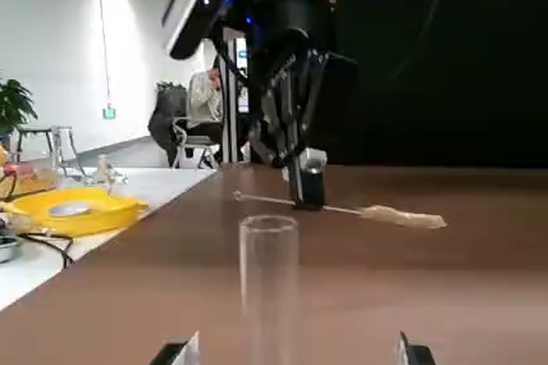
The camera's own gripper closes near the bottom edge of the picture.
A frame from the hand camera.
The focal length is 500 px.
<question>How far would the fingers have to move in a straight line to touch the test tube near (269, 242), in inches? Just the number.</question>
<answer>1.5</answer>
